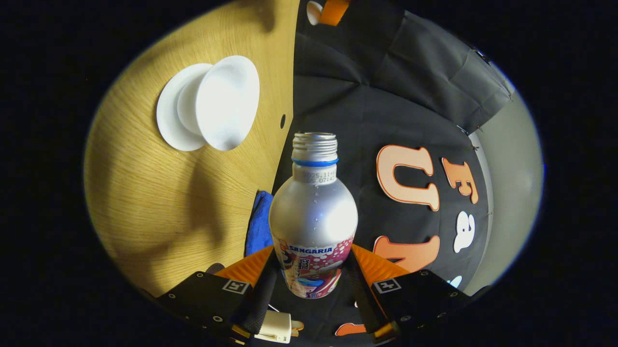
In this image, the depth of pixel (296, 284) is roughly 0.10 m.
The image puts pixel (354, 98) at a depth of 0.57 m.
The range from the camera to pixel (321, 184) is 0.08 m.
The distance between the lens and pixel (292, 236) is 0.08 m.
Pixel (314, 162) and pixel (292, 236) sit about 0.05 m from each other.
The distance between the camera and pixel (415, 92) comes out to 0.52 m.
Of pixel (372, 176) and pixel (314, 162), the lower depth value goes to pixel (314, 162).
